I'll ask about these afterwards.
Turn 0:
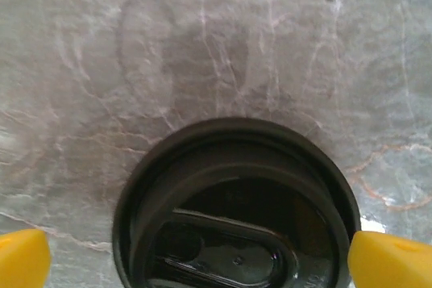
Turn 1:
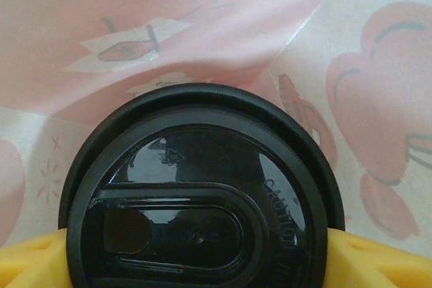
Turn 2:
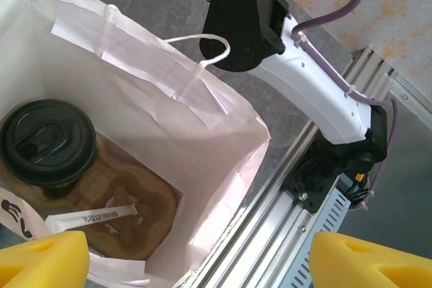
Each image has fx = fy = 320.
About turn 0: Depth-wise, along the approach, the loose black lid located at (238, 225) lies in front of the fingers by seven millimetres.
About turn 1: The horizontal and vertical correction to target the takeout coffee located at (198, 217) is zero millimetres right and twelve millimetres up.
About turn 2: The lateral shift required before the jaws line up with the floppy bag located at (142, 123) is fifty-eight millimetres left.
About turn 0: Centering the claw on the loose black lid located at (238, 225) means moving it twelve millimetres right and two millimetres up.
